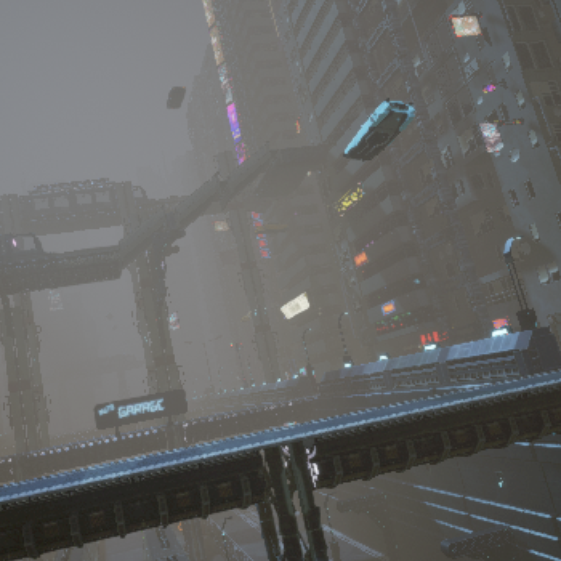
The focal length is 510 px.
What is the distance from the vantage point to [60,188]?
69.9 m

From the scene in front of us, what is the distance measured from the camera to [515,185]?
41137 mm

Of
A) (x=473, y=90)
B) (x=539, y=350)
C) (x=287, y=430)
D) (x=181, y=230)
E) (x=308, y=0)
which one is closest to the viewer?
(x=287, y=430)

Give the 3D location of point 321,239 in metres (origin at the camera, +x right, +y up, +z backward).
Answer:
(5.15, 5.68, -76.03)

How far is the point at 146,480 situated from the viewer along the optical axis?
48.8ft

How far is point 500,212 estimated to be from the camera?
45.9 m

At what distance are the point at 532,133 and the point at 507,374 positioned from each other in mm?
20124

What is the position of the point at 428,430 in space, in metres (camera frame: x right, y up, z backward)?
(4.86, -5.17, -18.52)

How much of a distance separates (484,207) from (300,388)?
78.0 feet

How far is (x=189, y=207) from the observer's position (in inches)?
2155

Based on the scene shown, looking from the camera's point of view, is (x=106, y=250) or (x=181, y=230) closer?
(x=106, y=250)

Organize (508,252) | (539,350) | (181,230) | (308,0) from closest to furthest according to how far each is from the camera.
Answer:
(539,350) < (508,252) < (181,230) < (308,0)

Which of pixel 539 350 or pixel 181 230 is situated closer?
pixel 539 350

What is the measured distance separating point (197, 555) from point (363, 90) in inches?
1817

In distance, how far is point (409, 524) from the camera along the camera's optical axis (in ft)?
118

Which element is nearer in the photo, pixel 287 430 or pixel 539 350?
pixel 287 430

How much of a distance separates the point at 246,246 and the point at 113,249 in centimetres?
2556

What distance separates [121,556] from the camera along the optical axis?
2053 inches

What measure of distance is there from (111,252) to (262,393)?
26400 millimetres

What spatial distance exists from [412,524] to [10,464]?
31.3 m

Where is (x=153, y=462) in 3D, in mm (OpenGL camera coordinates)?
(-4209, -5964, -16046)

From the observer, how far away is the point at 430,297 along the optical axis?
48.1 meters

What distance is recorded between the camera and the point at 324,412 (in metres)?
46.1
